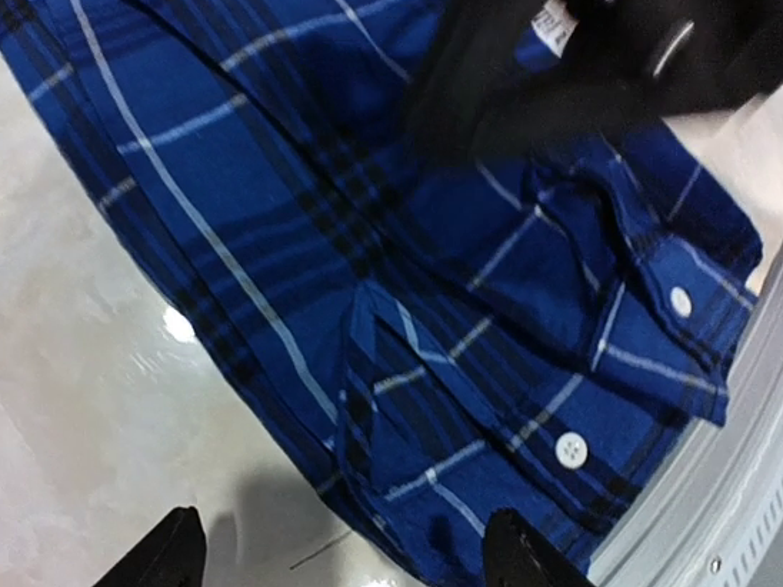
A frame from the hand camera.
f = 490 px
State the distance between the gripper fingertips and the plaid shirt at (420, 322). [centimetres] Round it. 9 centimetres from the fingertips.
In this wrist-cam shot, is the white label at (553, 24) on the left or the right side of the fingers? It's right for the white label at (553, 24).
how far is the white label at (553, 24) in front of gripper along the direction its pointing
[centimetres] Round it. Approx. 21 centimetres.
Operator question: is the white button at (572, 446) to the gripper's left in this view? no
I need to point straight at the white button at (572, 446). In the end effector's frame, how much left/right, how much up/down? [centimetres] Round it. Shift 8 centimetres right and 3 centimetres down.
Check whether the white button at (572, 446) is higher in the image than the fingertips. Yes.
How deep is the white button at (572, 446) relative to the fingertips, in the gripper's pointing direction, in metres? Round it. I'd say 0.05 metres.
